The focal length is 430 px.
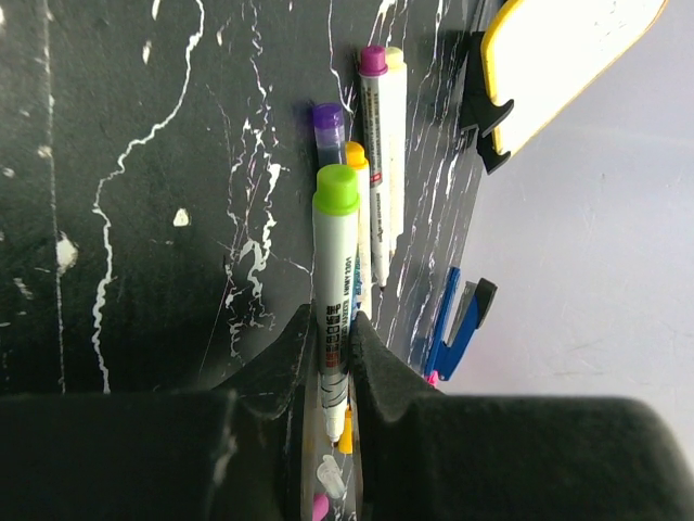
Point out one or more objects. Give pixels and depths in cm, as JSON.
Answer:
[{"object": "white pen", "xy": [333, 282], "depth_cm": 10.7}]

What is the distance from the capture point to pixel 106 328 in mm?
83

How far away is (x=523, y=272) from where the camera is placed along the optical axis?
2.079ft

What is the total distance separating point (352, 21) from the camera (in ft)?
0.47

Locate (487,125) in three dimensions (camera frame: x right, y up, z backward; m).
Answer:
(0.108, 0.100, -0.307)

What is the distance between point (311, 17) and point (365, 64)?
35 millimetres

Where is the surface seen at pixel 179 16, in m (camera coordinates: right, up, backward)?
(-0.030, 0.047, -0.080)

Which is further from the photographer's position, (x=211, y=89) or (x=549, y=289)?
(x=549, y=289)

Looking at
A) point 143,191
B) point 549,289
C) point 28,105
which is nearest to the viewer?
point 28,105

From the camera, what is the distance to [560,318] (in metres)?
0.63

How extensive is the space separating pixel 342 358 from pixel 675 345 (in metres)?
0.64

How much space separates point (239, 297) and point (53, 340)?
54 millimetres

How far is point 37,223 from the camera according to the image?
2.60 inches

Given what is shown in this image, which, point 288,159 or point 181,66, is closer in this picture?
point 181,66

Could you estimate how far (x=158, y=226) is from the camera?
0.09 m

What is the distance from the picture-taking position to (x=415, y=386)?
3.16 inches

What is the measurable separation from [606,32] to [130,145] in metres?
0.42

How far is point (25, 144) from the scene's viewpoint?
62mm
